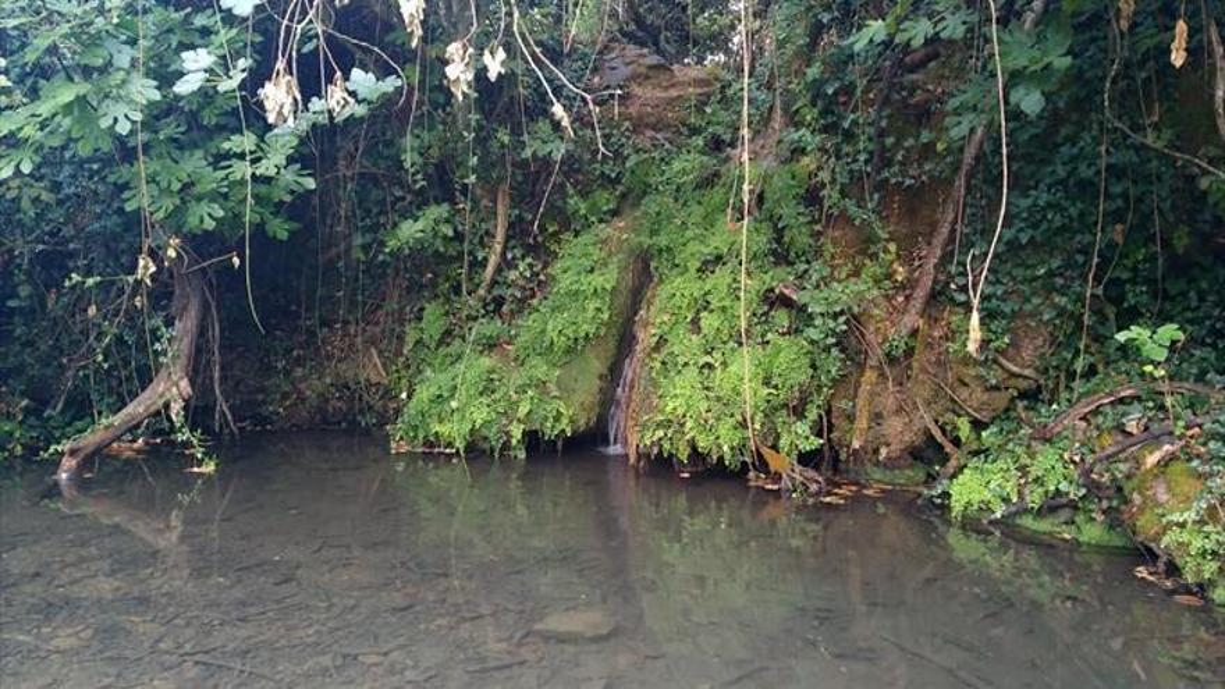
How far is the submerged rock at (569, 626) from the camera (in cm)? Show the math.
Edge pixels: (532, 628), (615, 625)
Physical size ≈ 37.9 cm
Apparent size = √((615 − 532)² + (628 − 625)²) = 83 px
Focal length ≈ 940 px
Distance = focal length × physical size ÷ apparent size = 940 × 37.9 ÷ 83 = 429.2 cm
